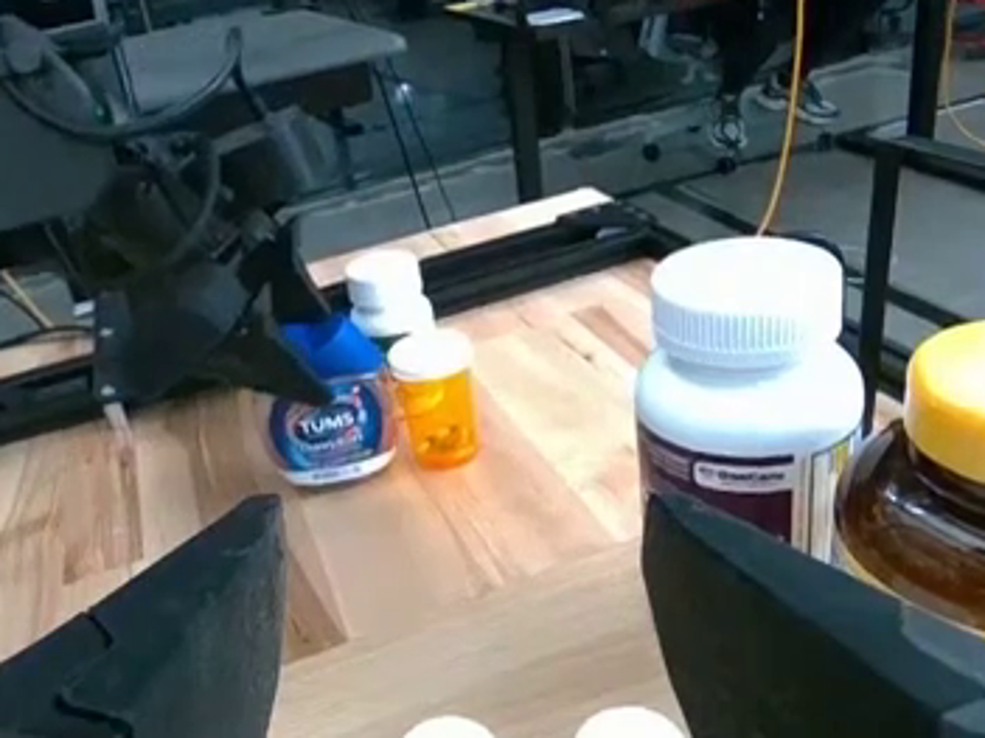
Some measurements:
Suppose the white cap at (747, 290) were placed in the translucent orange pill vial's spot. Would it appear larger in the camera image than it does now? no
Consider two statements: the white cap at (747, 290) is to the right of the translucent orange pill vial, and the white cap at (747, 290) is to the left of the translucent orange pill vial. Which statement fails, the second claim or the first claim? the second claim
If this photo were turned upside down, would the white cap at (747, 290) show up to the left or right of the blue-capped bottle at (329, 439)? left
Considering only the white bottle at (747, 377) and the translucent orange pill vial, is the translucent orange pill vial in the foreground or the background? the background
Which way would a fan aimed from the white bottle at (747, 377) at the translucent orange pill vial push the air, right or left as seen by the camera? left
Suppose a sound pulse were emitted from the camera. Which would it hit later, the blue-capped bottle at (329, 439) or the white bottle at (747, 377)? the blue-capped bottle
